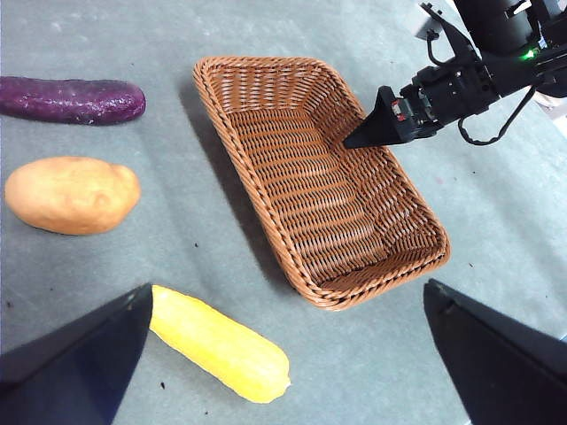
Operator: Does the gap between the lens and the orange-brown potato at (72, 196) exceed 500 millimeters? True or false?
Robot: false
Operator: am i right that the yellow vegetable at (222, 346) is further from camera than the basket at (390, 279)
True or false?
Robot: false
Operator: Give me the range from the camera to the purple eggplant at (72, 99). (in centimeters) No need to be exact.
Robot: approx. 37 centimeters
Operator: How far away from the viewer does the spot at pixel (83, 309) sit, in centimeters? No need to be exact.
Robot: approx. 31 centimeters
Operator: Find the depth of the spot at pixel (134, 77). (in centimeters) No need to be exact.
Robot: approx. 46 centimeters
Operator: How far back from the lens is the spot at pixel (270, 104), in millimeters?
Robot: approx. 507 millimeters
